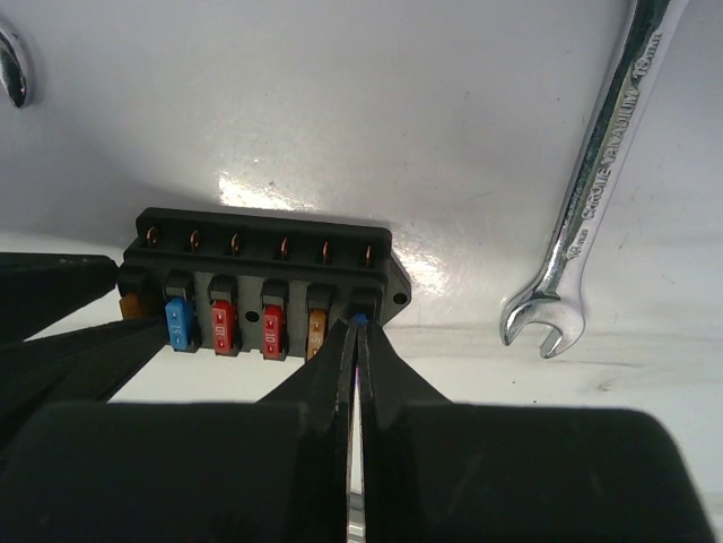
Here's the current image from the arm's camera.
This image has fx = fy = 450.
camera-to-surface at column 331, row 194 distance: 16 centimeters
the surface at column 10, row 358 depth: 11 centimeters
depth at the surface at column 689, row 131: 14 centimeters
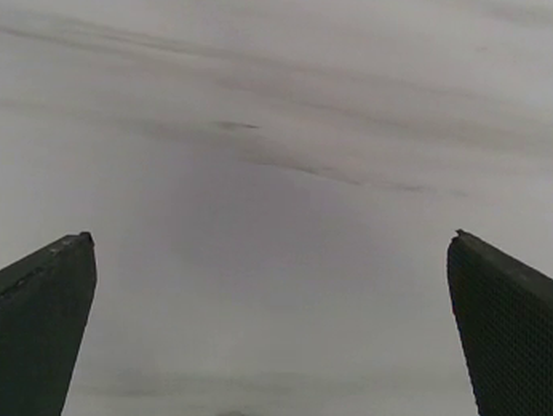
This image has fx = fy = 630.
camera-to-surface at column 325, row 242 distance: 24 centimeters
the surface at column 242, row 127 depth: 25 centimeters
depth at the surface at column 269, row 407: 22 centimeters
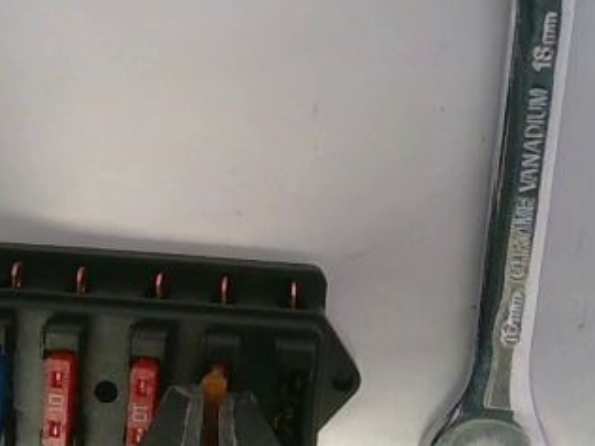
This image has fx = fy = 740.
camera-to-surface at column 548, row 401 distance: 19 centimeters
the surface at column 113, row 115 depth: 17 centimeters
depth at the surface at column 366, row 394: 18 centimeters
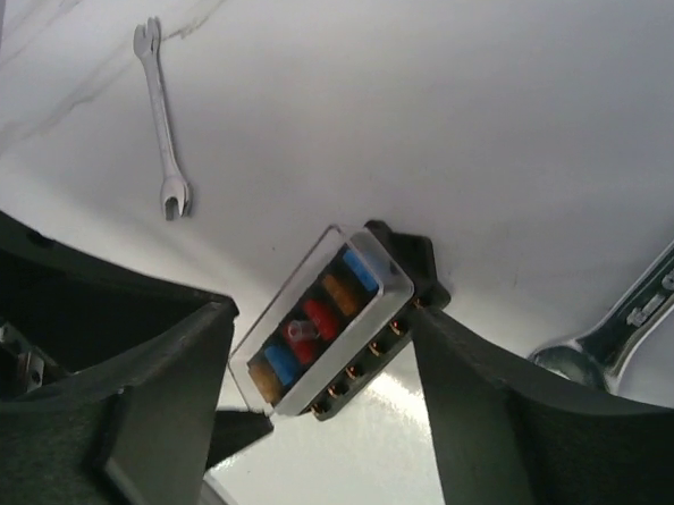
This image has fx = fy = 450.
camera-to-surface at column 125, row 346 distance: 17 centimeters
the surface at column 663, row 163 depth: 15 centimeters
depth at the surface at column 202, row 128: 30 centimeters
